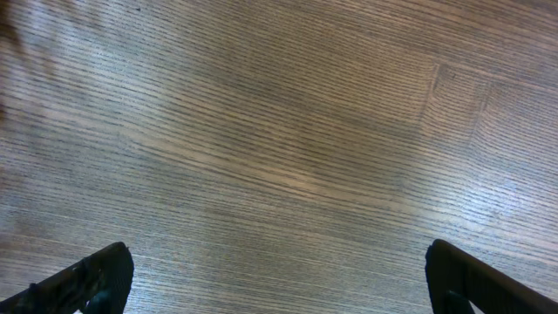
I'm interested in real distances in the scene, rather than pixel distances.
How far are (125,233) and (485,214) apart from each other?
0.722ft

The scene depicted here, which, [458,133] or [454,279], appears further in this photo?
[458,133]

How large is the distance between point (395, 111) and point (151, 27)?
0.478 ft

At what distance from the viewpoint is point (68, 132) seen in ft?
0.493

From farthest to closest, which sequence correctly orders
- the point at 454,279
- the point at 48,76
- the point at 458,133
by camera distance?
the point at 458,133 > the point at 48,76 > the point at 454,279

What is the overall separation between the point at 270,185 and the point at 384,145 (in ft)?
0.238

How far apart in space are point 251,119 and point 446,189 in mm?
129

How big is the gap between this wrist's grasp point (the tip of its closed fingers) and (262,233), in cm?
7.2

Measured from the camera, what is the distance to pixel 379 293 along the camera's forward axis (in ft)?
0.579

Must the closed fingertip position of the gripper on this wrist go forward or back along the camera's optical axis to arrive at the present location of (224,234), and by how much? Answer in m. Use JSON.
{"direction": "forward", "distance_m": 0.068}

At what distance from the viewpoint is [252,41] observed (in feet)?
0.516

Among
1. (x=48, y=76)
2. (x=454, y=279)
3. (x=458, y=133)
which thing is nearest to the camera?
(x=454, y=279)

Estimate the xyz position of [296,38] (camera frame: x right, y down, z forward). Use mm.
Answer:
(10, -67, 160)

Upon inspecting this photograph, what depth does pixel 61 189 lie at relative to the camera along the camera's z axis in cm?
15.2

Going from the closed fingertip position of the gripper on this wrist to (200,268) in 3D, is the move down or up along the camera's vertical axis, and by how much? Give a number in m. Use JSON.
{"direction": "down", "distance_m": 0.030}

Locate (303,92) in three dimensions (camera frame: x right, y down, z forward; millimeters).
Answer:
(14, -37, 162)

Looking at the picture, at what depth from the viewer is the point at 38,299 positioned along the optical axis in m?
0.061

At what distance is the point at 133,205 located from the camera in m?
0.157

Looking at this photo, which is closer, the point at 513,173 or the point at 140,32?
the point at 140,32

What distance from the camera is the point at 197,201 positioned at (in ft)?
0.525

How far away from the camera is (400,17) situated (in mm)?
165

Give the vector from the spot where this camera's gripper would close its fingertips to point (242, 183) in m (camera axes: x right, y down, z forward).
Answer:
(-0.020, -0.019, 0.067)

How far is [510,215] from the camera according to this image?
0.182 meters

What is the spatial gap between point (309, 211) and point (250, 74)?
0.086 m

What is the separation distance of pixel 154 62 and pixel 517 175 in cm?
23.2

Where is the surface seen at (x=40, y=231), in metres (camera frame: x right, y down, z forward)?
(-0.130, 0.040, 0.152)
